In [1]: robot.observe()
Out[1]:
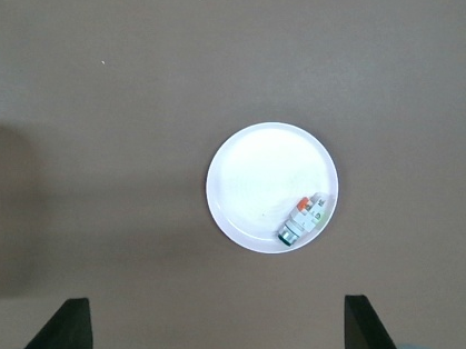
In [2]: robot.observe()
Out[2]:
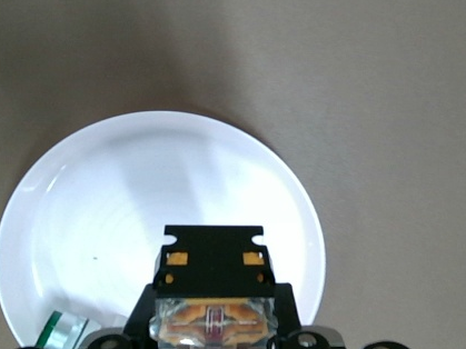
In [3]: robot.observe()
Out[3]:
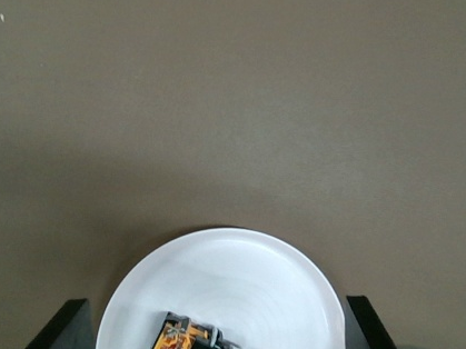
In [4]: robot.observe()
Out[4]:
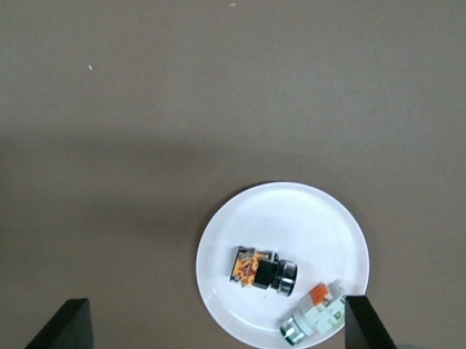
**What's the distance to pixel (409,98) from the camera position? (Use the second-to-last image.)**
34.3 centimetres.

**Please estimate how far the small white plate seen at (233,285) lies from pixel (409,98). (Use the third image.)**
20.5 centimetres.

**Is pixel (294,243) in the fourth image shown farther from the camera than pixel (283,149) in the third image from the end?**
Yes.

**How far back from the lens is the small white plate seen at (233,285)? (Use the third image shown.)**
33.4 centimetres.

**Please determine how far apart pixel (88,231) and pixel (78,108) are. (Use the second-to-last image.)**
9.3 centimetres.

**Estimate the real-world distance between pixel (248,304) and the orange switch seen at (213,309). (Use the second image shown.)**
0.9 centimetres.

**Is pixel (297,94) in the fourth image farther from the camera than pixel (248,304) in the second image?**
Yes.

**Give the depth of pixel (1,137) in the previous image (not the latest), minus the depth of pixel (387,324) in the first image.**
-31.9 centimetres.

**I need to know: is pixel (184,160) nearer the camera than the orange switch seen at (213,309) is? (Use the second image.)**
No.

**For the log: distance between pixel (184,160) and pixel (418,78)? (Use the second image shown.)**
14.6 centimetres.

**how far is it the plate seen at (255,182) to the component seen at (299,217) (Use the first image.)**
8.1 centimetres.

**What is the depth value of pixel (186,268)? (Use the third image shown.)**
32.9 centimetres.

